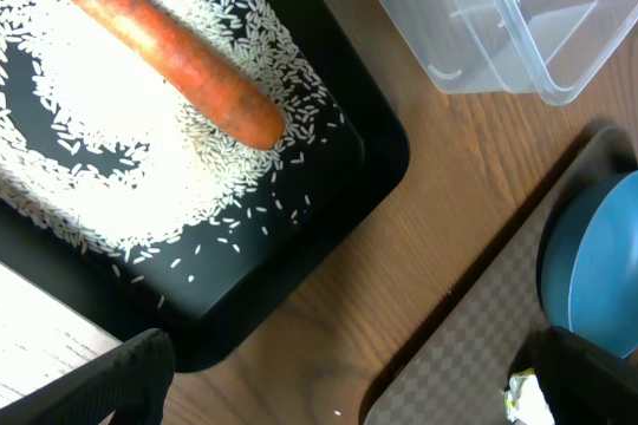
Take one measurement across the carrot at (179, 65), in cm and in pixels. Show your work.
Actual size ~ 2.6 cm
Endpoints: (167, 80), (201, 40)
Size in the image = sqrt((201 - 167)**2 + (80 - 40)**2) = 52 px
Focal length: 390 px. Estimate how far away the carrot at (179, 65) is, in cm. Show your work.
Distance from the camera = focal length * actual size / size in the image = 390 * 2.6 / 52 = 19.5 cm
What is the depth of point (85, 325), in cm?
20.8
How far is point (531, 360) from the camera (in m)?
0.394
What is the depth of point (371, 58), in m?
0.257
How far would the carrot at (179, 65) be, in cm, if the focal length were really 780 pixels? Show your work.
Distance from the camera = focal length * actual size / size in the image = 780 * 2.6 / 52 = 39.0 cm
